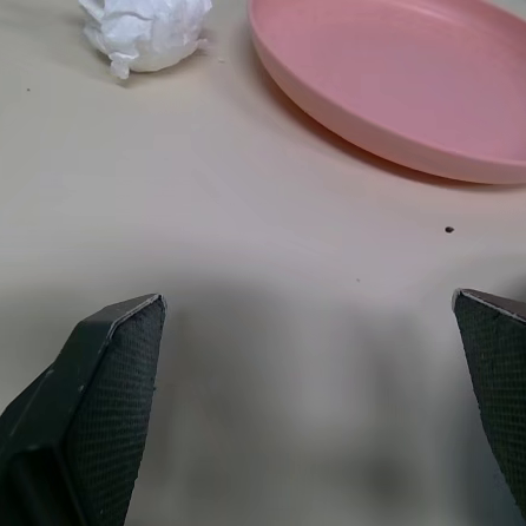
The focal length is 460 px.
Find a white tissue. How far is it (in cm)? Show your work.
Position in the image: (146, 35)
Edges: (89, 39), (199, 39)
Span in pixels = 199 - 89 = 110 px
Physical span ~ 4.7 cm
Depth = focal length * physical span / span in pixels = 460 * 4.7 / 110 = 19.7 cm
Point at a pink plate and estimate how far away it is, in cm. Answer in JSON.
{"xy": [453, 89], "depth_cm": 25.3}
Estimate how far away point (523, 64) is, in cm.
27.6
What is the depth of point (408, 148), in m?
0.178
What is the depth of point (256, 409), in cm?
11.5
